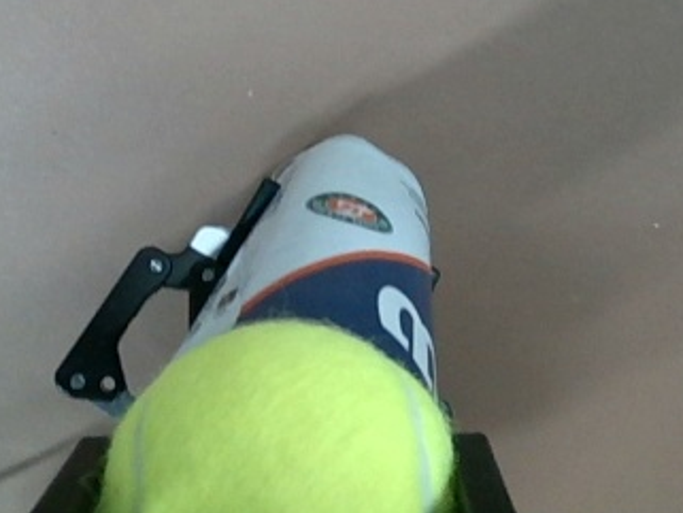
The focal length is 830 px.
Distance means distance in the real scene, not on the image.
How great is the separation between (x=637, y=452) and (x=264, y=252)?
0.940 feet

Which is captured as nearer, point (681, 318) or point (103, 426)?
point (681, 318)

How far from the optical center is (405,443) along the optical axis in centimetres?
13.5

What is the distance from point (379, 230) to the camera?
26.7 centimetres

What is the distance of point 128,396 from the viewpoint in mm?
345

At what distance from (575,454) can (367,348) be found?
13.26 inches

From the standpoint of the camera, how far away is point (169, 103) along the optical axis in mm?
378

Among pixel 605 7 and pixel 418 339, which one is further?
pixel 605 7

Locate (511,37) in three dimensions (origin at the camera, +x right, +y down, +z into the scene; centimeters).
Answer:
(7.6, -9.8, 35.9)

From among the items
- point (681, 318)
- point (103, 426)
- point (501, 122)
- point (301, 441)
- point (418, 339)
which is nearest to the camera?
point (301, 441)

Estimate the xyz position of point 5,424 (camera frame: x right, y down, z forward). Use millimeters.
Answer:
(-181, 90, 452)

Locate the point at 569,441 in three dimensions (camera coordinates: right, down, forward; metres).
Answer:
(0.121, 0.097, 0.449)

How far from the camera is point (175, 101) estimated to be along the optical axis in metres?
0.377

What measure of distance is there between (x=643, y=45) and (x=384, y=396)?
0.279 meters

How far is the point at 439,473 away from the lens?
0.137 metres

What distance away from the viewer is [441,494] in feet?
0.443

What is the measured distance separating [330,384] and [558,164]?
275mm

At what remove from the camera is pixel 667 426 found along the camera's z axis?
44.3cm

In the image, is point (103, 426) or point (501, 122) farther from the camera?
point (103, 426)

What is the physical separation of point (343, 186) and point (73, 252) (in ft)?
0.578

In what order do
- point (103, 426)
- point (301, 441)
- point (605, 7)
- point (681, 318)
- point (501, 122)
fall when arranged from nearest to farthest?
point (301, 441) < point (605, 7) < point (501, 122) < point (681, 318) < point (103, 426)

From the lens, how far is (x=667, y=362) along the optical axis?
1.401 feet
